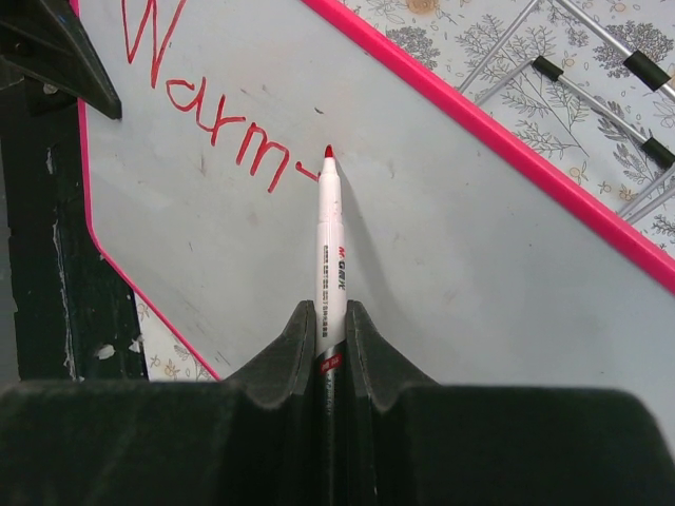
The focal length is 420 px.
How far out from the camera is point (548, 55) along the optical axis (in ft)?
1.219

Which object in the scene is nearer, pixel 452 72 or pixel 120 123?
pixel 120 123

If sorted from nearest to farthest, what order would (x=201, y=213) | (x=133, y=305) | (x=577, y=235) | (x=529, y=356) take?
(x=577, y=235) < (x=529, y=356) < (x=201, y=213) < (x=133, y=305)

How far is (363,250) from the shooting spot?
0.169 meters

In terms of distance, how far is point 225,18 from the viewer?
16.1cm

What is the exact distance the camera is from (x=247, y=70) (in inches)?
6.53

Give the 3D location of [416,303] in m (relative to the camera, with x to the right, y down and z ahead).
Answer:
(0.031, 0.018, 0.164)

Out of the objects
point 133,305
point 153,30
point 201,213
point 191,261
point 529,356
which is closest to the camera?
point 529,356

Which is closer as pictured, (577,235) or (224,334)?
(577,235)

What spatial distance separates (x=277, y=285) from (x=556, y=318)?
5.17 inches

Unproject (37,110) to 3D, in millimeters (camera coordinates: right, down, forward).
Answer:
(-332, -163, 452)

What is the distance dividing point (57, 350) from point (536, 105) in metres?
0.482

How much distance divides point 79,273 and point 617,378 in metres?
0.426

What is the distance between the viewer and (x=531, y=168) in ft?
0.386

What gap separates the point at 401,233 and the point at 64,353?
36.1 centimetres

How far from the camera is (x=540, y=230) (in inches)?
4.88

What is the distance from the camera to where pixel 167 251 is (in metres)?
0.276

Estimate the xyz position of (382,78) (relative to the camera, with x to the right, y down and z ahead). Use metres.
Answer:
(0.014, -0.058, 0.134)

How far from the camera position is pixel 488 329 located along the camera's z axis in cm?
14.9

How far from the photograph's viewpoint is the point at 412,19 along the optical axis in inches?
15.91

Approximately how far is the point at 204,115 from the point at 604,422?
197 millimetres

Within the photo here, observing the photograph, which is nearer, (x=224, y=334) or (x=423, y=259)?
(x=423, y=259)

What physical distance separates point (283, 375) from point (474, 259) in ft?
0.276
